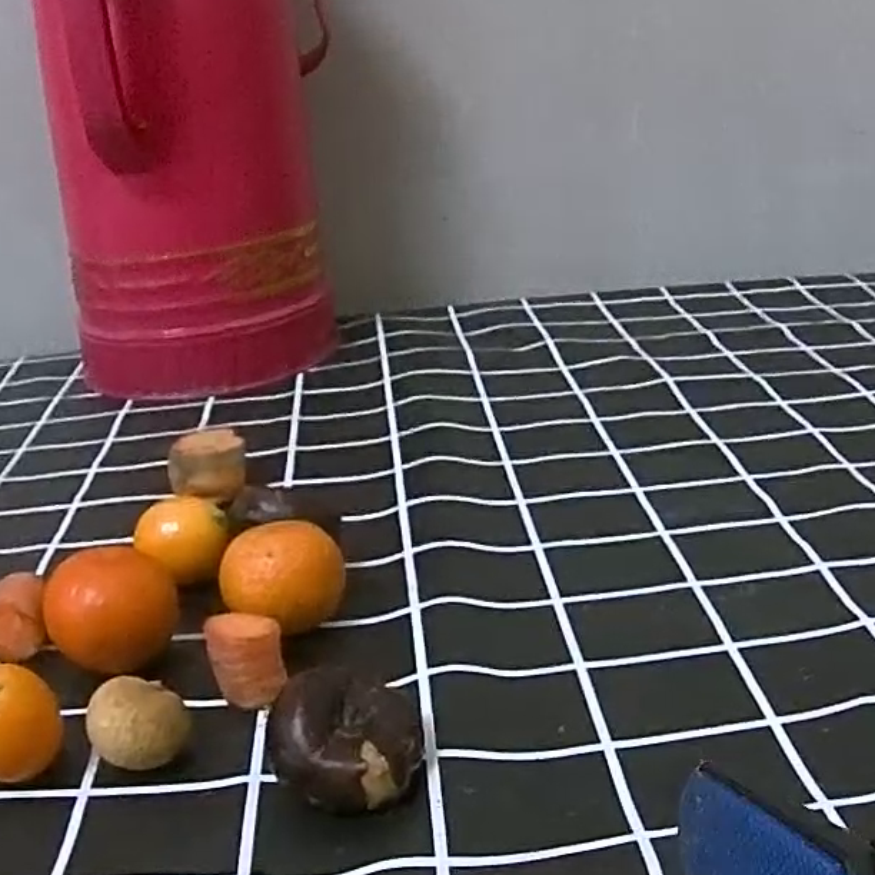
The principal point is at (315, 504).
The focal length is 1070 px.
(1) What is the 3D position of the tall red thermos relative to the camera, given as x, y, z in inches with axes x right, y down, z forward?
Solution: (-2.7, -8.2, 19.7)
